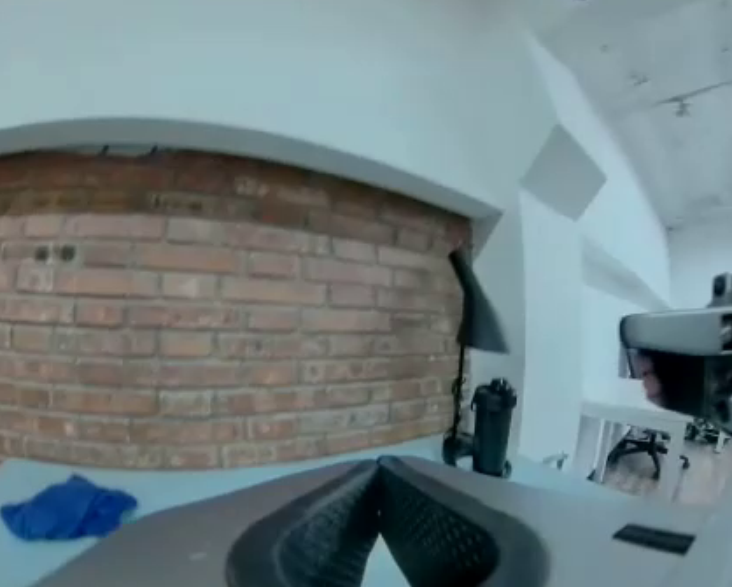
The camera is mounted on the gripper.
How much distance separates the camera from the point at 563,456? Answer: roughly 61.4 centimetres
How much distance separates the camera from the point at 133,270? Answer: roughly 44.6 centimetres
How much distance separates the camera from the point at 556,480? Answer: roughly 39.6 centimetres
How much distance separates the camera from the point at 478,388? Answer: roughly 50.5 centimetres
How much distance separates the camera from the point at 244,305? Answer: roughly 53.7 centimetres
